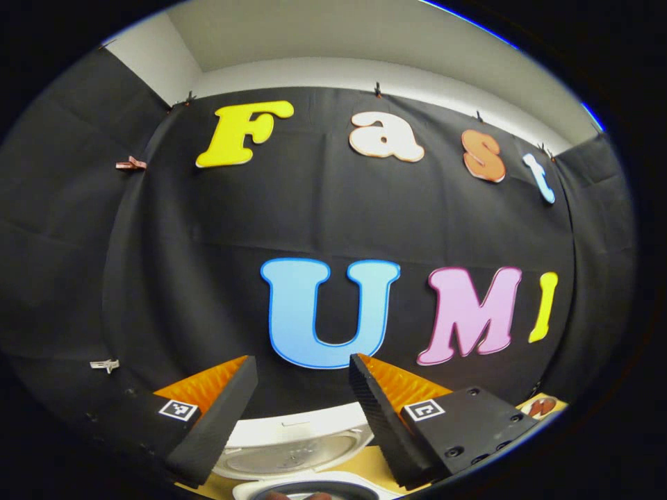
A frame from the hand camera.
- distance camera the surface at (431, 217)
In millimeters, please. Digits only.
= 545
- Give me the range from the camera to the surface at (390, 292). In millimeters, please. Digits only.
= 492
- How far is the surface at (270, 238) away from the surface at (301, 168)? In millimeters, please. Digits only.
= 232
